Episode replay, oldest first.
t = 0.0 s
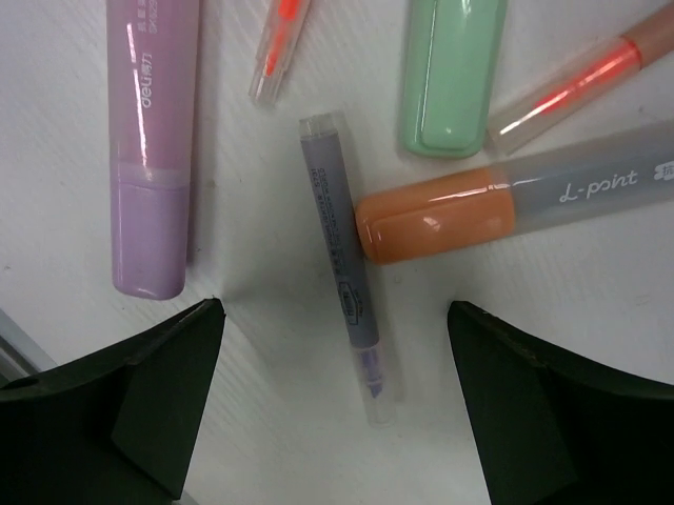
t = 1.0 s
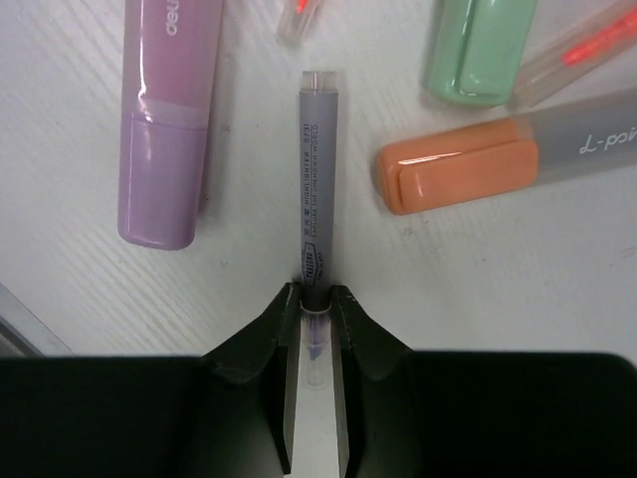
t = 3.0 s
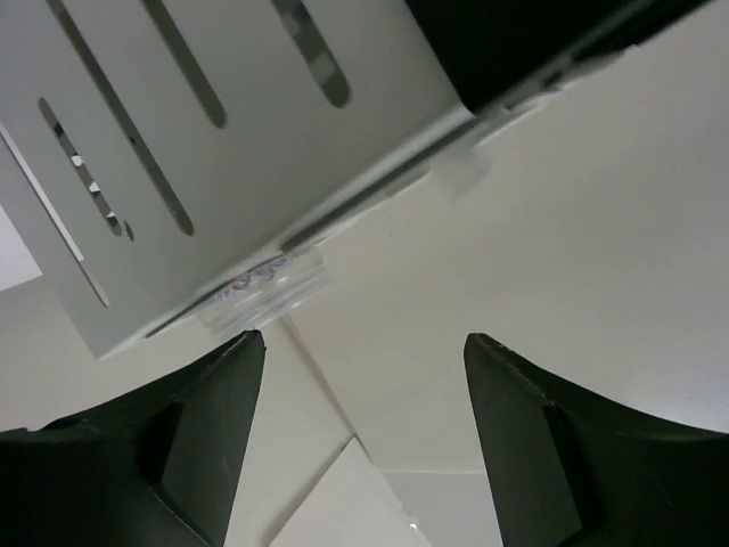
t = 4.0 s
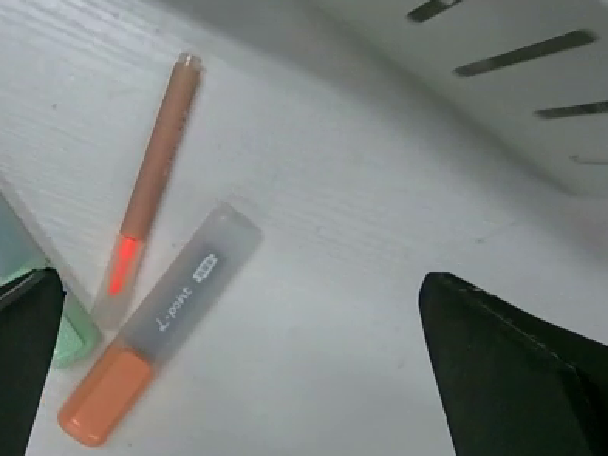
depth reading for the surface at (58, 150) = 24.5 cm.
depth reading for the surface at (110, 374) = 24.5 cm.
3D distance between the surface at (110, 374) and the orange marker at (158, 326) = 2.7 cm.
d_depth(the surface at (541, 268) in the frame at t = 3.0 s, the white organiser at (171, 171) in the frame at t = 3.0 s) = 33.1 cm.
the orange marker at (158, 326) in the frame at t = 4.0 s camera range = 25.0 cm.
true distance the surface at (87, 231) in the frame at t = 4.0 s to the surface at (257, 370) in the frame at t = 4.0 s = 9.7 cm.
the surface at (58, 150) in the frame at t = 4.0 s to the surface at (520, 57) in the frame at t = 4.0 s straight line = 18.0 cm.
